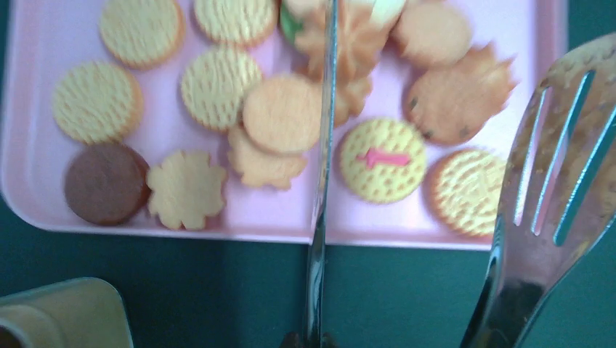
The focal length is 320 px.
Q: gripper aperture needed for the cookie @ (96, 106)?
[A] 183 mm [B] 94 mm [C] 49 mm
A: [C] 49 mm
